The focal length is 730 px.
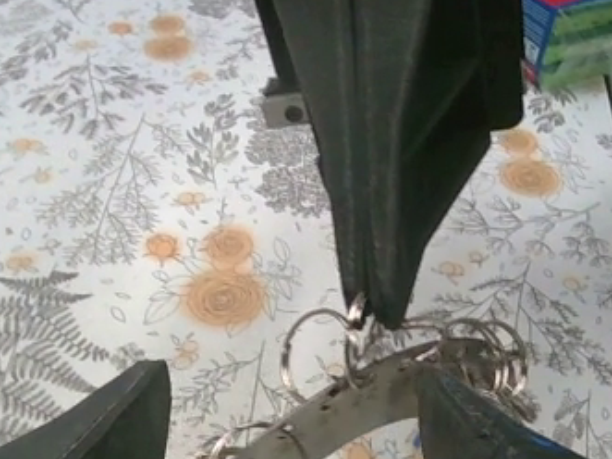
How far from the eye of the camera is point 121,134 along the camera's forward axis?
19.93 inches

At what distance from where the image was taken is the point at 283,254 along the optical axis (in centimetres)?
42.0

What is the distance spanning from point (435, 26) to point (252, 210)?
0.281 m

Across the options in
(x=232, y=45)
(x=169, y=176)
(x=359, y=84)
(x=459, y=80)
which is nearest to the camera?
(x=359, y=84)

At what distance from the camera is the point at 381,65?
0.162m

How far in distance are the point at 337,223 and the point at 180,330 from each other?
0.234 metres

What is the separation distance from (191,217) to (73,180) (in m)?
0.087

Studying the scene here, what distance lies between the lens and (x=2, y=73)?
56.5 centimetres

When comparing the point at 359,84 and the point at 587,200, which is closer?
the point at 359,84

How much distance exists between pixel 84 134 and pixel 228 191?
12.0 centimetres

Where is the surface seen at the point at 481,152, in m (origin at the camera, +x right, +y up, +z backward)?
(0.048, 0.021, -0.201)

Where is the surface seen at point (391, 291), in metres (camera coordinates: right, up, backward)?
(0.018, -0.014, -0.156)

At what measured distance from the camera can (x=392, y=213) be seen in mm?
158

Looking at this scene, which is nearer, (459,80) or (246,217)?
(459,80)

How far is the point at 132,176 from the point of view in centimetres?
47.2

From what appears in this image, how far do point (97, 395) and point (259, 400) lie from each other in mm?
232

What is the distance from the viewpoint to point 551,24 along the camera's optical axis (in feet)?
1.721

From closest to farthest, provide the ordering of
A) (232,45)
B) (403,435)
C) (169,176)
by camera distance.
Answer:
(403,435)
(169,176)
(232,45)

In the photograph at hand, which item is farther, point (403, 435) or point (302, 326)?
point (302, 326)

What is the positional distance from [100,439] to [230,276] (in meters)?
0.307

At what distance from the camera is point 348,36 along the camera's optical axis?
0.547 feet

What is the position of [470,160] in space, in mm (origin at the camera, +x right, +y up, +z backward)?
(44, 18, -197)

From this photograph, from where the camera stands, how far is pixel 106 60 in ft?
1.904
